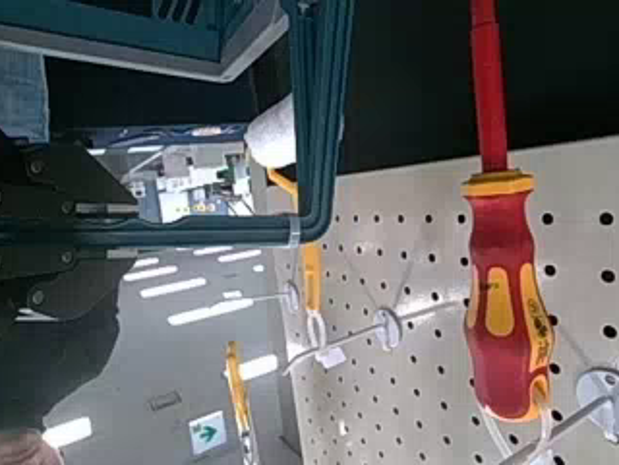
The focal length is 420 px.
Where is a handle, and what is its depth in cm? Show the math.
Position in the image: (509, 332)
Edges: (488, 175), (521, 421)
Span in the image = sqrt((521 - 488)^2 + (421 - 175)^2) = 248 px
Actual span: about 9.7 cm
Distance = focal length * actual span / span in the image = 420 * 9.7 / 248 = 16.4 cm
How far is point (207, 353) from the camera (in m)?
3.62
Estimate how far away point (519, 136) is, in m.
0.25
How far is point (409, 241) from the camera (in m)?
0.33
